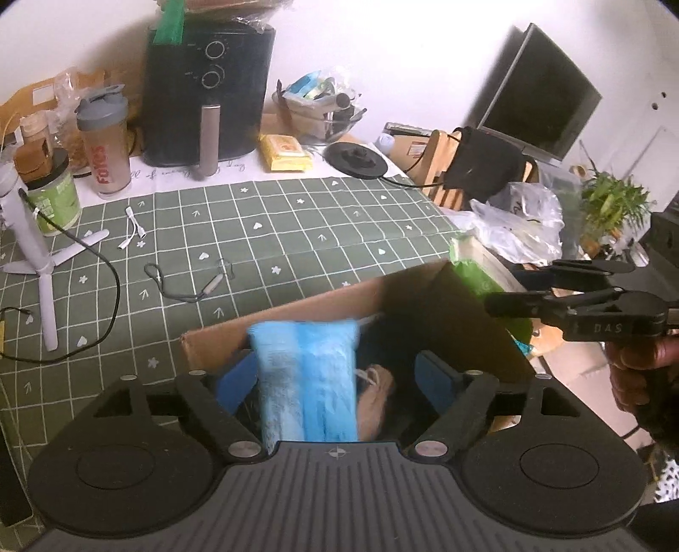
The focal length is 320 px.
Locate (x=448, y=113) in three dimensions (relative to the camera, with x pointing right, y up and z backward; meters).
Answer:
(0.462, 0.699, -1.110)

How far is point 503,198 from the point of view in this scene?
2.478 feet

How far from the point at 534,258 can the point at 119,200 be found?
960mm

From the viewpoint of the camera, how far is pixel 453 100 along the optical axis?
1056 millimetres

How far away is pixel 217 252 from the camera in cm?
44.0

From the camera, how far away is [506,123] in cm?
110.7

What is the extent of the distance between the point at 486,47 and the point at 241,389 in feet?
4.452

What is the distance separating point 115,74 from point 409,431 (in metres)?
0.965

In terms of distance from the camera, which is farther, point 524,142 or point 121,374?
point 524,142

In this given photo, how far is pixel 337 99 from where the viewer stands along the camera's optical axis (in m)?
0.517

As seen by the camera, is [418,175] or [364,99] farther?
[364,99]

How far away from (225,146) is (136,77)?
0.380 metres

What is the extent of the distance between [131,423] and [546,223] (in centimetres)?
87.6

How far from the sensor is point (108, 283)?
1.157 ft

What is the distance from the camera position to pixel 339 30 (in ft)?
2.324

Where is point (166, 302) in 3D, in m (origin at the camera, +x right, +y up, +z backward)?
(-0.221, -0.025, -0.367)

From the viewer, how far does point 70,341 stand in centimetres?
28.6

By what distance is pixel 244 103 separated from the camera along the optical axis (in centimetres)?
49.7

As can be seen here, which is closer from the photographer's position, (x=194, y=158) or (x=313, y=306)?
(x=313, y=306)

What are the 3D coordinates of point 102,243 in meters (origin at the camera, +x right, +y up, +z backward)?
(-0.361, 0.060, -0.386)

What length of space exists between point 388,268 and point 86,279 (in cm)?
47.2

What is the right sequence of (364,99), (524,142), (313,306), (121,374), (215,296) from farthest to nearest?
1. (524,142)
2. (364,99)
3. (215,296)
4. (121,374)
5. (313,306)

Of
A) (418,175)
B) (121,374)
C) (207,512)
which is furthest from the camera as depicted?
(418,175)
